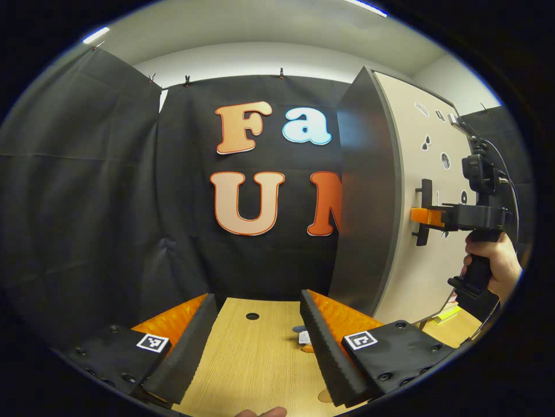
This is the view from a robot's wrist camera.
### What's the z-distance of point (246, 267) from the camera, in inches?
It's 32.0in away.

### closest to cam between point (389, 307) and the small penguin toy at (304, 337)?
Point (389, 307) is nearer.

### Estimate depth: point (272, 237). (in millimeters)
Roughly 800mm from the viewpoint.

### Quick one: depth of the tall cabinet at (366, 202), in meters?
0.460m from the camera.

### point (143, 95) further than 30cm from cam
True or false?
True.

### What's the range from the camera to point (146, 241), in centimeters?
Roughly 63.1cm.

